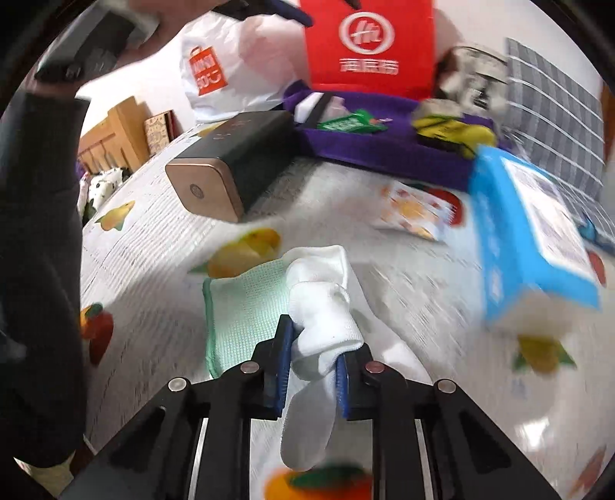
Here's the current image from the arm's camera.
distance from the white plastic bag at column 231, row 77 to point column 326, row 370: 448 millimetres
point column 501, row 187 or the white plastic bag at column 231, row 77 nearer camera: point column 501, row 187
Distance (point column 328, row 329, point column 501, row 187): 155 millimetres
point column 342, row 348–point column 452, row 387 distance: 46 millimetres
